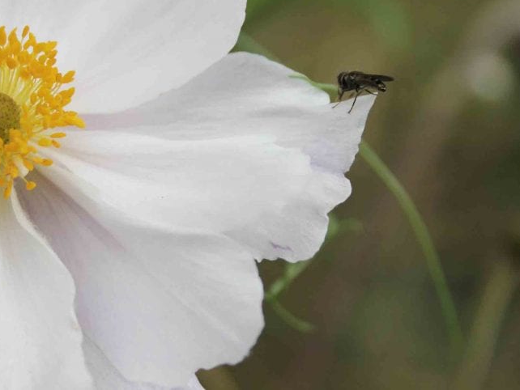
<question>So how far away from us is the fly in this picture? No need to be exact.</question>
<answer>14cm.</answer>
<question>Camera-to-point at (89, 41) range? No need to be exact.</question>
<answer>14cm.</answer>
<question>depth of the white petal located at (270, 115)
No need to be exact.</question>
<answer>13cm.</answer>
